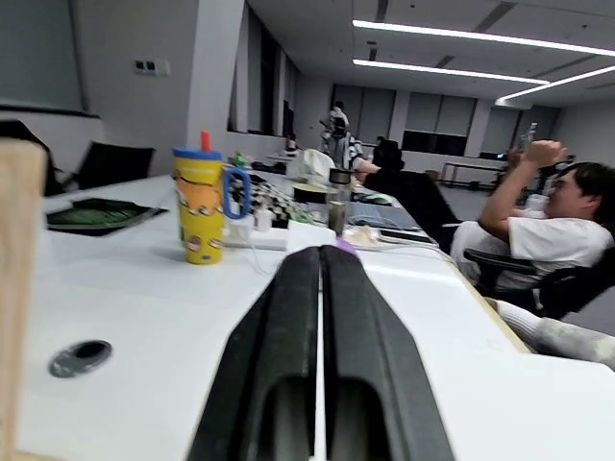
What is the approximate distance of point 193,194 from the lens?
1.715 ft

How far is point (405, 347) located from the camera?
6.2 cm

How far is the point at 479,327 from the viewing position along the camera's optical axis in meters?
0.456

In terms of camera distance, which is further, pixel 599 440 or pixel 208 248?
pixel 208 248

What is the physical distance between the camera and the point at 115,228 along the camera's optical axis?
0.713 metres

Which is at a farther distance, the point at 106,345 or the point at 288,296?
the point at 106,345

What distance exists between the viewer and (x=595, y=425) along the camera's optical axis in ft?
0.962

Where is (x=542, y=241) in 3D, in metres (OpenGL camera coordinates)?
(0.774, 0.006, -0.989)

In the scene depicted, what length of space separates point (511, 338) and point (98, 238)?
2.663 ft

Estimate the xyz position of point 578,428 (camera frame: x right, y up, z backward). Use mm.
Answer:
(270, -189, -290)

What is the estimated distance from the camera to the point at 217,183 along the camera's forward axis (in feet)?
1.766

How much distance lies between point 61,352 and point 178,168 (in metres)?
0.324

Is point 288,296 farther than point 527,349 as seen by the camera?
No

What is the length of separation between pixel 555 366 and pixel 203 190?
59.2cm

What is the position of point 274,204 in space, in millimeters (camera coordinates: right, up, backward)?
(-106, 108, -796)

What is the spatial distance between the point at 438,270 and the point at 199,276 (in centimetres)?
51.2

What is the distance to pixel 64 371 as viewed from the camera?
0.964 feet

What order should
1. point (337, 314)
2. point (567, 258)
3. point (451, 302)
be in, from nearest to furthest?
point (337, 314) < point (451, 302) < point (567, 258)

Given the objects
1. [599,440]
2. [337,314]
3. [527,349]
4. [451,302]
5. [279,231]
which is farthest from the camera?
[279,231]

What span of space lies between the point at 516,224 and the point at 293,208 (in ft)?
2.591

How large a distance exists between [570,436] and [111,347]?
489mm

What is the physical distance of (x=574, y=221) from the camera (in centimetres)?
100.5

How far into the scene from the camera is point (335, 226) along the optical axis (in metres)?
0.789
